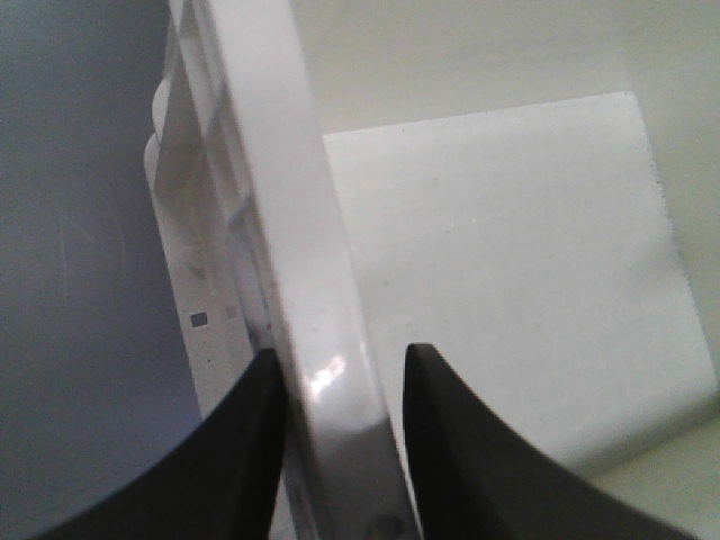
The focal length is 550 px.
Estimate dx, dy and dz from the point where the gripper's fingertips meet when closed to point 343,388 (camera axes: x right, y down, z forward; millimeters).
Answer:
(-1, -5, -23)

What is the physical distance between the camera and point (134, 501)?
0.067m

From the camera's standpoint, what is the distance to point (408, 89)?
301 millimetres

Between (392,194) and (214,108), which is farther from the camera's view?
(392,194)

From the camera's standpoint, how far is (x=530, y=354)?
354mm

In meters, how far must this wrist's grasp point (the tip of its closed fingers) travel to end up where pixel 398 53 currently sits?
0.176

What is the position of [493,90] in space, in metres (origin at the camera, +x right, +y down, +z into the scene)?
(0.088, -0.094, 0.342)

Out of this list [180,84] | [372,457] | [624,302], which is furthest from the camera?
[624,302]

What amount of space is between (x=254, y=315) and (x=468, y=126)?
10.98 inches

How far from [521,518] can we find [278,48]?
3.36 inches

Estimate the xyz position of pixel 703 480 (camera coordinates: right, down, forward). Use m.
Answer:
(0.211, 0.141, 0.334)

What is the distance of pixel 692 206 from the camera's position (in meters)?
0.408

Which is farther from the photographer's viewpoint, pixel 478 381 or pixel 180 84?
pixel 478 381

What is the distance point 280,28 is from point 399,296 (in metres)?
0.234

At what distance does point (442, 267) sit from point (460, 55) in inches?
4.86

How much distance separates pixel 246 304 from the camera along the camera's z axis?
0.421ft

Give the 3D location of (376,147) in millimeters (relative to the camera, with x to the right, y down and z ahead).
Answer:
(16, -58, 335)

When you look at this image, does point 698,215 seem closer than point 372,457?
No

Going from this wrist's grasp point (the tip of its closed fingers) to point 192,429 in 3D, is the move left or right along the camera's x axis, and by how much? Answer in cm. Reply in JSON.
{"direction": "left", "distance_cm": 10.7}

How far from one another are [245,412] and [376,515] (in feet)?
0.094

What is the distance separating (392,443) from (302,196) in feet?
0.155

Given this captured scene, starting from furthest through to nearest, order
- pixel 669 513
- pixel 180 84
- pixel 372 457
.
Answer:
1. pixel 669 513
2. pixel 180 84
3. pixel 372 457

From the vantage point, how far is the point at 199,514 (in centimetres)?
6.3

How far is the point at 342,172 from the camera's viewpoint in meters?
0.323

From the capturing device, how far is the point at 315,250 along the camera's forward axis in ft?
0.330

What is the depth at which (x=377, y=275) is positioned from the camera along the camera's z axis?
32.3cm

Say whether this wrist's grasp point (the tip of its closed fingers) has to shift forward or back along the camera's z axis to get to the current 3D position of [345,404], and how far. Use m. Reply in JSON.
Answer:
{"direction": "back", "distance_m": 0.023}
